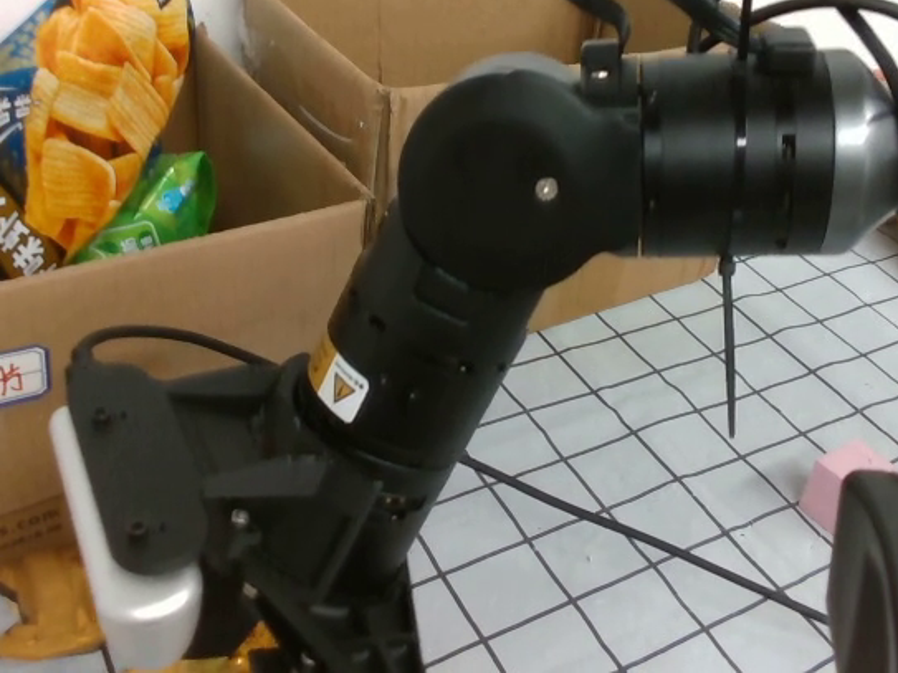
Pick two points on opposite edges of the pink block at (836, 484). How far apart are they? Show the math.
Real size ≈ 4.8 cm
Endpoints: (807, 514), (871, 450)
Size in the image = sqrt((871 - 807)^2 + (514 - 450)^2) = 91 px
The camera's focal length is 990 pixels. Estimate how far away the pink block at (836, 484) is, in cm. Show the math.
Depth = focal length * real size / size in the image = 990 * 4.8 / 91 = 52.2 cm
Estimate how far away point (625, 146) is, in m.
0.258
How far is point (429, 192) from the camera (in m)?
0.263
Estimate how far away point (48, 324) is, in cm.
38.6
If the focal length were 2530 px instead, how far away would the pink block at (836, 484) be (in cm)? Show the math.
Depth = focal length * real size / size in the image = 2530 * 4.8 / 91 = 133.5 cm
